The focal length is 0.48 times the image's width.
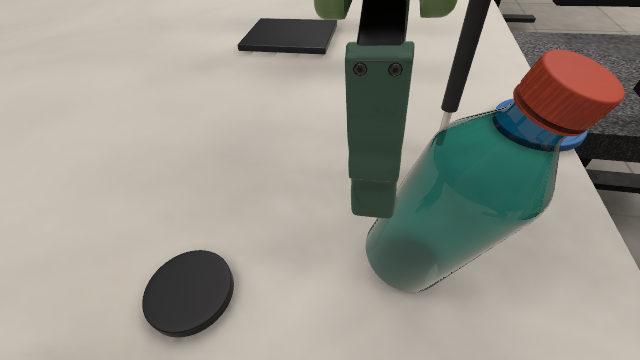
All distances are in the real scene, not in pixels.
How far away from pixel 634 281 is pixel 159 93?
0.579 m

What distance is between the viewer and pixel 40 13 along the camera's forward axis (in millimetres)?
777

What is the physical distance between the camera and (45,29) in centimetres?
69.8

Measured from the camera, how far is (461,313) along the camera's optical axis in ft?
0.775

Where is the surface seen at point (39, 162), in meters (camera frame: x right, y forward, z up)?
(-0.335, 0.381, 0.021)

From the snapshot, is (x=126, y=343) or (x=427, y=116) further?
(x=427, y=116)

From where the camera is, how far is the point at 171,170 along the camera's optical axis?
360 mm

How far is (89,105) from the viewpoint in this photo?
0.467m

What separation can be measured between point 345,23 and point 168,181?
1.587ft

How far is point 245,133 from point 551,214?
338 millimetres

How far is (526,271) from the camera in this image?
257mm

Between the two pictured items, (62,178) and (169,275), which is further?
(62,178)

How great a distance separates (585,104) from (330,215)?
0.219m

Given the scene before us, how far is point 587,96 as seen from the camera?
112 mm

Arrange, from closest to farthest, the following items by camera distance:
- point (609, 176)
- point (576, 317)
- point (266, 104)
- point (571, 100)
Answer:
1. point (571, 100)
2. point (576, 317)
3. point (266, 104)
4. point (609, 176)

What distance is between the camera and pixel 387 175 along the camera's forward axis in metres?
0.145

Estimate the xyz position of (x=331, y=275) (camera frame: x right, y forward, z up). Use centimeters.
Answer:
(0.9, 26.2, -7.9)

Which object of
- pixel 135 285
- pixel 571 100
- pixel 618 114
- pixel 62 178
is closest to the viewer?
pixel 571 100

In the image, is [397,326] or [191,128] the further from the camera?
[191,128]

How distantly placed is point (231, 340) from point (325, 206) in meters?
0.141

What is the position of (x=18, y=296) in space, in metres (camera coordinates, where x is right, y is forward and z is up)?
(-0.248, 0.262, -0.096)

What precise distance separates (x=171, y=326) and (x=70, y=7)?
3.085ft

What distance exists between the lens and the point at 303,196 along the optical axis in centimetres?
32.4
